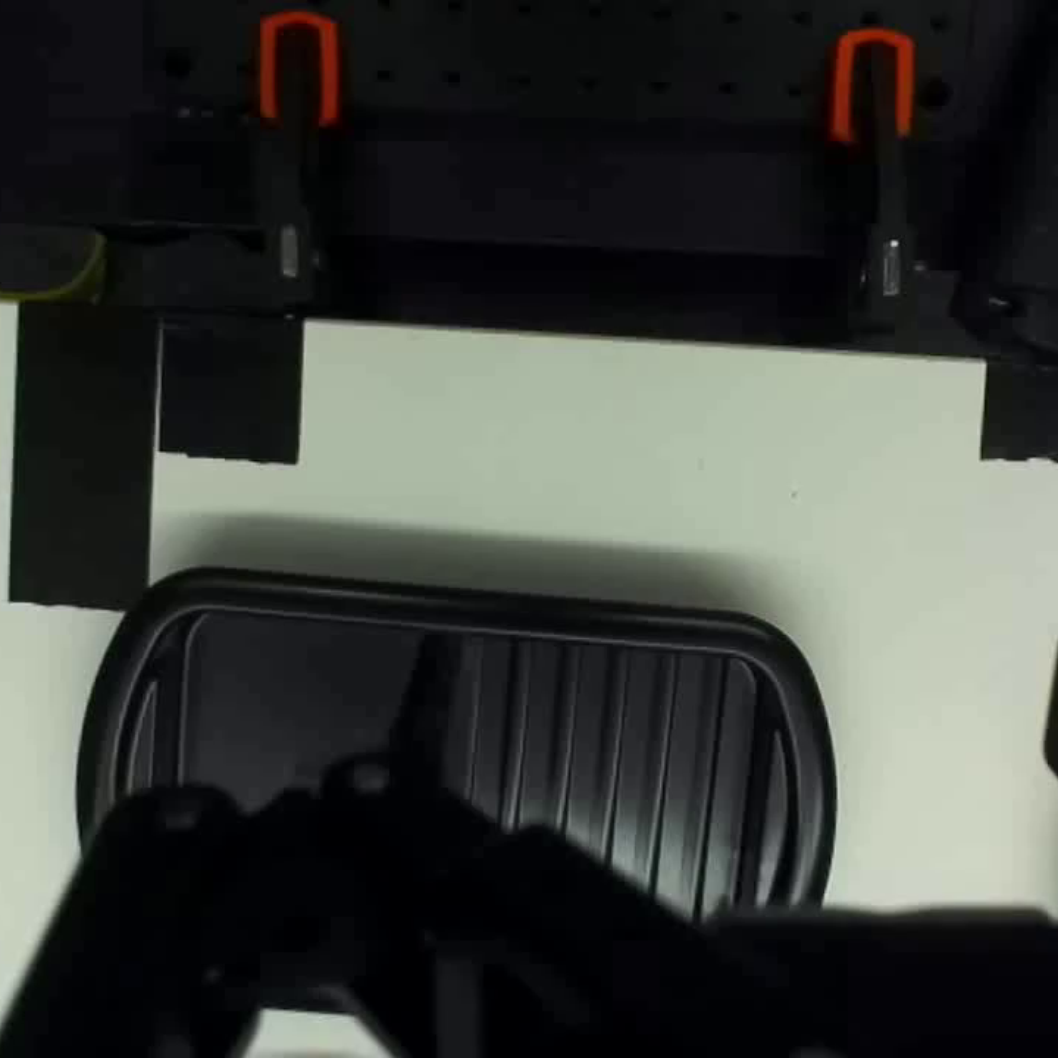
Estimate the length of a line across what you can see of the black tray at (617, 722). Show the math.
Real size ≈ 25.2 cm
Edge pixels: (94, 688), (832, 780)
Size in the image = √((832 - 94)² + (780 - 688)²) = 744 px
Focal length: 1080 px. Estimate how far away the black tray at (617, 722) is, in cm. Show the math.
Depth = focal length · real size / size in the image = 1080 · 25.2 / 744 = 36.6 cm
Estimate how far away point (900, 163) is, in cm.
37.3
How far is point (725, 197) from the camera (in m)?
0.409
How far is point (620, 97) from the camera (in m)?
0.403
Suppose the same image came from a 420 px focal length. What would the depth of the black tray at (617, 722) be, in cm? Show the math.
Depth = focal length · real size / size in the image = 420 · 25.2 / 744 = 14.2 cm
